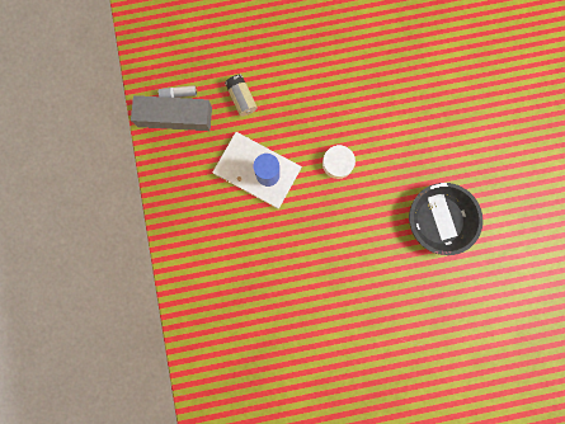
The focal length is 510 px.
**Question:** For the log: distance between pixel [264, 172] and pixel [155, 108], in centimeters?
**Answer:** 17.6 cm.

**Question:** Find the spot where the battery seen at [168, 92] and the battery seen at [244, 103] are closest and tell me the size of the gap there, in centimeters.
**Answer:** 3.9 cm.

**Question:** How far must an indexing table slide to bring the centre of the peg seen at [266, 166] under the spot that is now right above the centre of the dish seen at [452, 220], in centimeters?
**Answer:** 23.4 cm.

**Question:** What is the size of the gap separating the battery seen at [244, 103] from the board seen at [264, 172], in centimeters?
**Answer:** 2.2 cm.

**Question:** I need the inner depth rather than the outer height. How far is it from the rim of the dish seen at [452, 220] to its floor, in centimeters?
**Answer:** 2.5 cm.

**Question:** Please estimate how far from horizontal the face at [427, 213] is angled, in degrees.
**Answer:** 1°.

